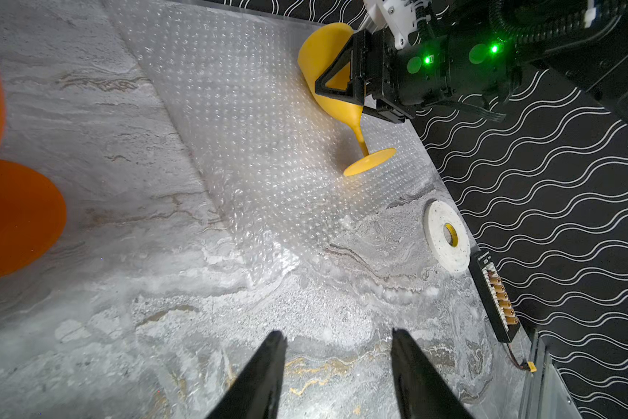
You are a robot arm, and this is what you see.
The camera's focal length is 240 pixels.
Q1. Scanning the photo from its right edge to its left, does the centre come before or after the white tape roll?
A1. after

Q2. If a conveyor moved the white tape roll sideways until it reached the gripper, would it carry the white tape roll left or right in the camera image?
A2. left

